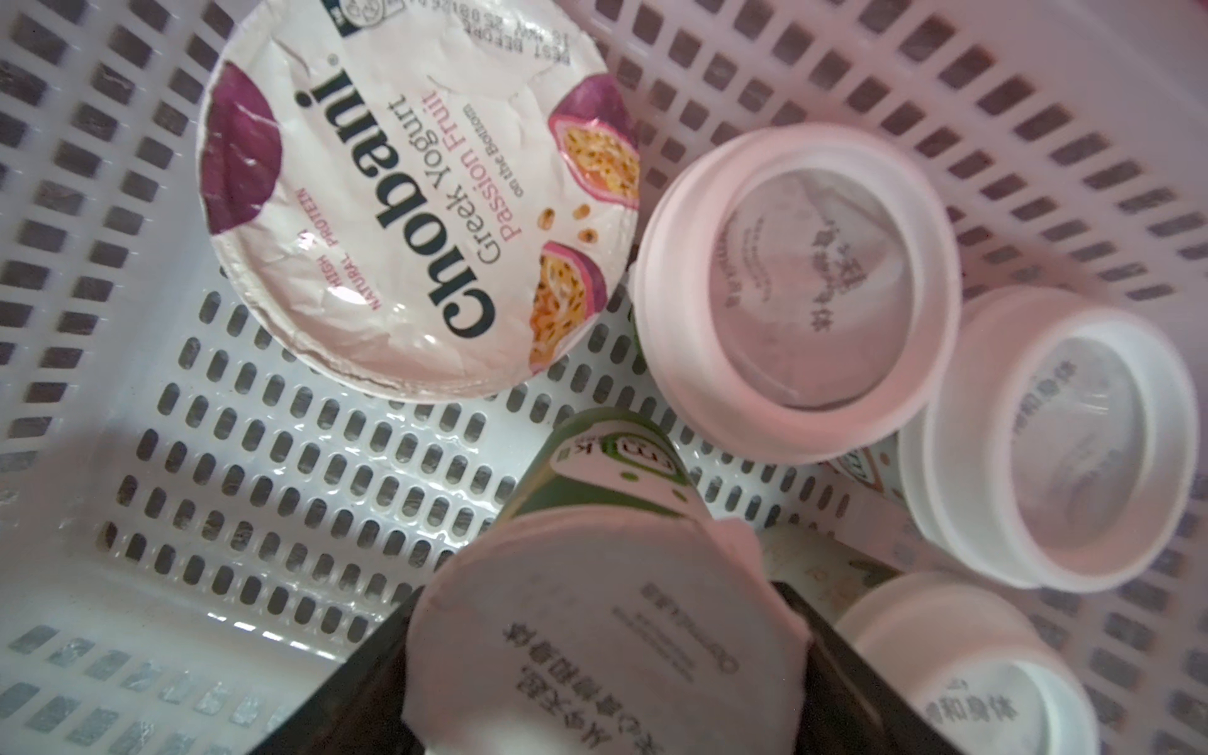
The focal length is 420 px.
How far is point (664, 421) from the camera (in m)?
0.166
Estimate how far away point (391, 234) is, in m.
0.098
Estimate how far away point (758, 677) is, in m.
0.063
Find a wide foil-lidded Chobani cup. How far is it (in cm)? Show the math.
Location: (417, 145)
Endpoints: (202, 200), (637, 200)
Span in the image = 637 − 202 = 435 px
Physical span ≈ 9.4 cm
Depth = focal length × physical span ÷ span in the image = 420 × 9.4 ÷ 435 = 9.1 cm
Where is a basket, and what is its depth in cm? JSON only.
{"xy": [233, 504], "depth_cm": 14.6}
